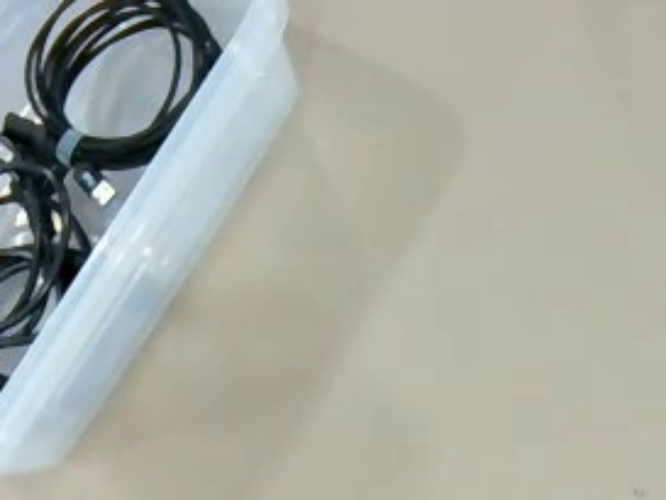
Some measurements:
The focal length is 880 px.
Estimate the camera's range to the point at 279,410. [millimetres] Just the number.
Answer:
493
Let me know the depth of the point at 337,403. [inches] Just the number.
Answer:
19.1
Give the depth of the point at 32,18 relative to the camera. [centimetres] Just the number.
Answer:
54.9
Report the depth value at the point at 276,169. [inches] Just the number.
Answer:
21.1
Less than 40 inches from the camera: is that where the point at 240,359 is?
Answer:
yes
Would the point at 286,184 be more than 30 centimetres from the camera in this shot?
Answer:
yes
